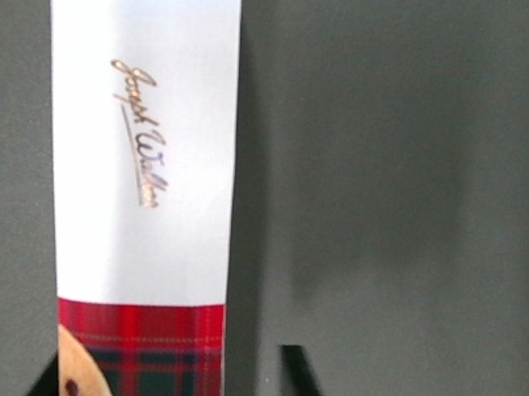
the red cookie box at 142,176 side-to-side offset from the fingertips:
3 mm to the left
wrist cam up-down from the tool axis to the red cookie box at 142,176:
66 mm up
